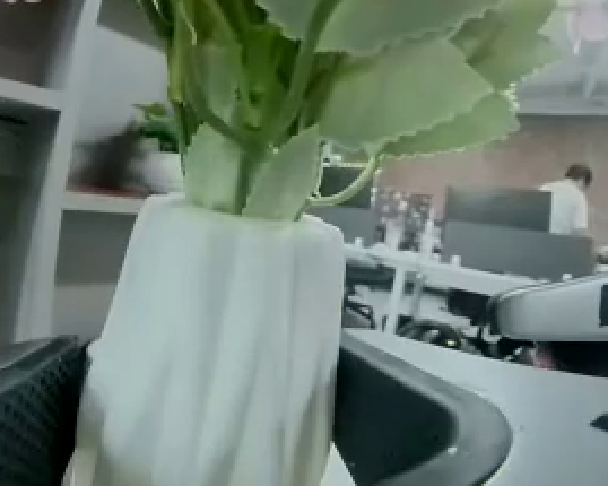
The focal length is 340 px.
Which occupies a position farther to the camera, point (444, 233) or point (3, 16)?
point (444, 233)

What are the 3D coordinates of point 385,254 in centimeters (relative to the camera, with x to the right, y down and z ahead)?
(53.0, 7.8, 234.1)

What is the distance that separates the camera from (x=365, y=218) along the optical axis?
95.65 inches

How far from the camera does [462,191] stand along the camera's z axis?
2.128 m

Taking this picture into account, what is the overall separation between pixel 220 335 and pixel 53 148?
0.620 ft

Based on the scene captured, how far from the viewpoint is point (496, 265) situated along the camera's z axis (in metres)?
1.992

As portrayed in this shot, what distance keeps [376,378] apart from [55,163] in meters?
0.213

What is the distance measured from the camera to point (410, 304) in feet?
9.001

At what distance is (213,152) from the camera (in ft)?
0.273

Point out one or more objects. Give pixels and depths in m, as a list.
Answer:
- white ribbed vase [206, 353]: 0.078 m

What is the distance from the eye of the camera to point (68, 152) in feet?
0.594

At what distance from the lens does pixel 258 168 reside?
0.084 m

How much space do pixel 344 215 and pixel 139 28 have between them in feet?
7.313

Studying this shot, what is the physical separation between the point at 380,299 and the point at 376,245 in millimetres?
1164

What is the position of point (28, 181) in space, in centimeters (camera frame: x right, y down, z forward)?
(-21.6, -4.1, 20.9)

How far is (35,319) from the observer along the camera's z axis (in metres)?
0.184

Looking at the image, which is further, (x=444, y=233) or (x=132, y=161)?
(x=444, y=233)

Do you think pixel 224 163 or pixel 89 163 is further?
pixel 89 163
